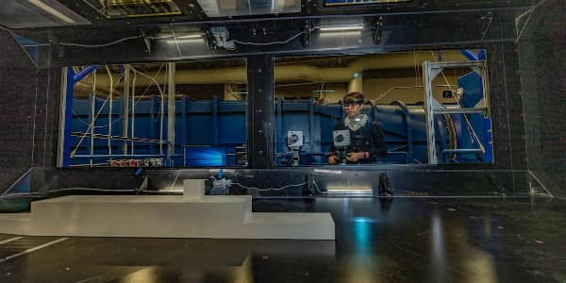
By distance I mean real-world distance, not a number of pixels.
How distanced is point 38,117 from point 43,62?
1.06 feet

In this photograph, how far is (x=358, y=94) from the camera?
2.05 meters

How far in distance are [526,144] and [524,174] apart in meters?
0.15

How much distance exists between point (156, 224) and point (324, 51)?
114 cm

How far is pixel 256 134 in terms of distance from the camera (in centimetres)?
127

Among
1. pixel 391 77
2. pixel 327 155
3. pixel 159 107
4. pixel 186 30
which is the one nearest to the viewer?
pixel 186 30

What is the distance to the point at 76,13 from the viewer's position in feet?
3.77

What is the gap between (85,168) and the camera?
4.27ft

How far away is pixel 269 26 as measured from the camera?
50.7 inches

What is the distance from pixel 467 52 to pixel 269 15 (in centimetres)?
114

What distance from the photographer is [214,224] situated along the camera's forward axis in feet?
1.91

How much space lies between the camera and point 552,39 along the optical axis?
3.70 feet

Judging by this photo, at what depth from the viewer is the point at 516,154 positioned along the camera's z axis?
45.9 inches

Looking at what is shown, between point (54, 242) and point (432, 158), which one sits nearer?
point (54, 242)

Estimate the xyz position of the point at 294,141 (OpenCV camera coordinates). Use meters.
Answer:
(0.07, 0.00, 1.49)

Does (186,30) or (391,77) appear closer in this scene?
(186,30)

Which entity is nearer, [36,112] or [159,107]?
[36,112]

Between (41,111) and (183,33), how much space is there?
3.02 feet

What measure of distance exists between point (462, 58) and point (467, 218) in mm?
2845

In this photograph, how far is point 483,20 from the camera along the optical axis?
1.22m

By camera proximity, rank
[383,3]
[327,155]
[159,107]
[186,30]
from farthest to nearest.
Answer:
[159,107]
[327,155]
[186,30]
[383,3]

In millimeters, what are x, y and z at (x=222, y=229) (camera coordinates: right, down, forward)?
(-147, 213, 580)

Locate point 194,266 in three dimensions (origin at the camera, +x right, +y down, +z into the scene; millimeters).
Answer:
(-152, 216, 414)
